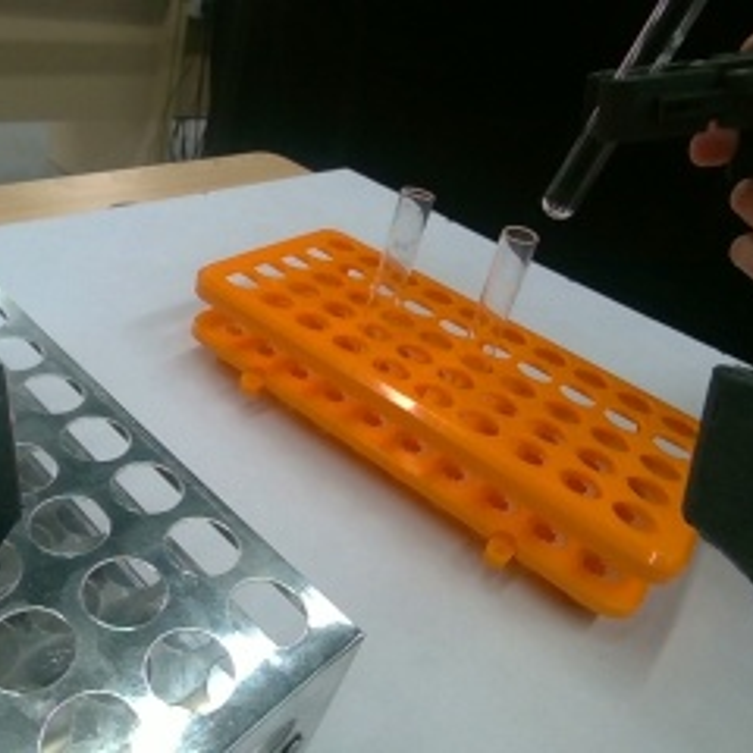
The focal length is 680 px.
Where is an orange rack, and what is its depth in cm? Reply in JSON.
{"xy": [525, 440], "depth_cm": 28.3}
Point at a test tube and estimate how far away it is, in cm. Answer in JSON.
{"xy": [415, 202], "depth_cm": 29.6}
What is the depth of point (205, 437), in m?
0.31
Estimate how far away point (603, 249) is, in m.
1.10
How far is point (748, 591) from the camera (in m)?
0.31
